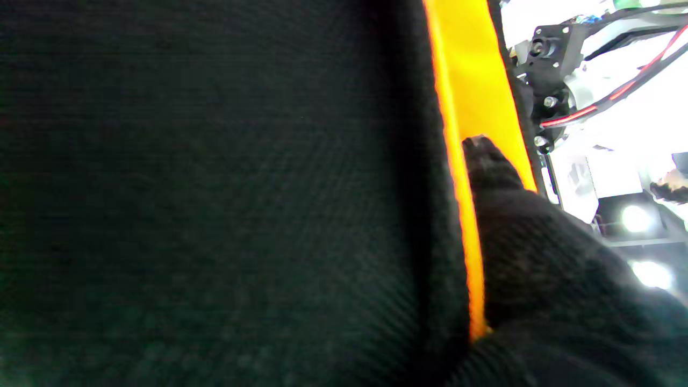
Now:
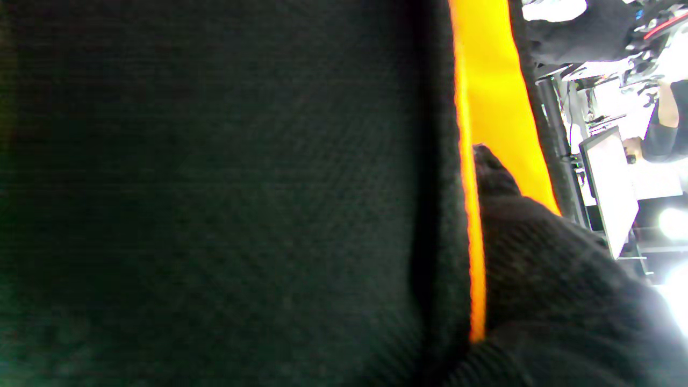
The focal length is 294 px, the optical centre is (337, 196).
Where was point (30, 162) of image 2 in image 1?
out of view
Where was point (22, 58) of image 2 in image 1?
out of view
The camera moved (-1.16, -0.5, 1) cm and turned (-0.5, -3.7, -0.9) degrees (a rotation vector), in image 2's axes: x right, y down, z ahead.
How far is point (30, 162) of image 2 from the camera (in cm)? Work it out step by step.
Same point in image 1: out of view, so can't triangulate
Estimated depth ≈ 7.1 cm
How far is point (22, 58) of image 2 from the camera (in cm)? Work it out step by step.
Same point in image 1: out of view, so can't triangulate
Estimated depth ≈ 7.3 cm
